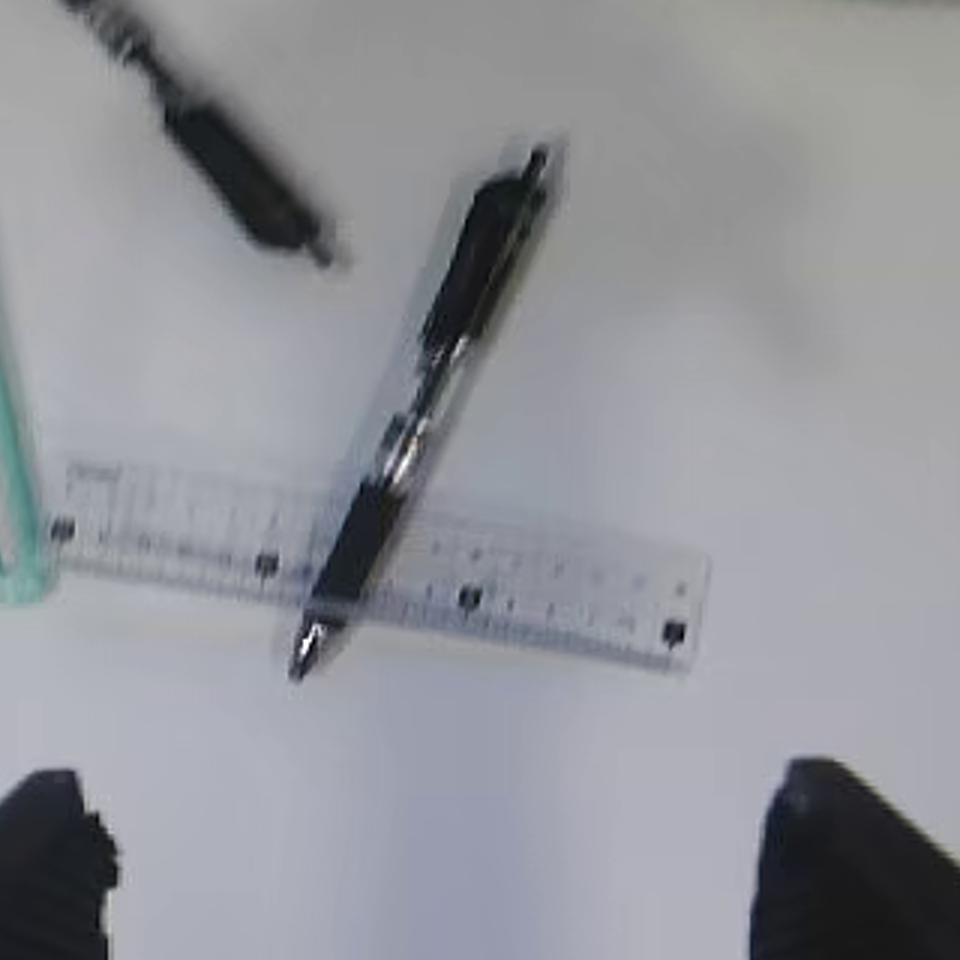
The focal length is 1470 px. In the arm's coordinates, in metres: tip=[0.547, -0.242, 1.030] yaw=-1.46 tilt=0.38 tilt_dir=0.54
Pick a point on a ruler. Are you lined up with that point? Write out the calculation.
Ruler: at (517, 562)
Where the gripper would land: (563, 527)
Gap right in the image ≈ -0.011 m
Gap up in the image ≈ -0.009 m
Image right, in the arm's axes = (cos(yaw), sin(yaw)) = (cos(-1.46), sin(-1.46)) = (0.111, -0.994)
Image up, in the arm's axes = (-sin(yaw), cos(yaw)) = (0.994, 0.111)
Move = gap right * image right + gap up * image up = -0.011 * (0.111, -0.994) + (-0.009) * (0.994, 0.111) = (-0.010, 0.010) m
Target = tip + move = (0.547, -0.242) + (-0.010, 0.010) = (0.537, -0.232) m
Length of the move = sqrt((-0.010)^2 + 0.010^2) = 0.014 m
Lined up (within 0.02 m)? 0.014 < 0.02, so yes
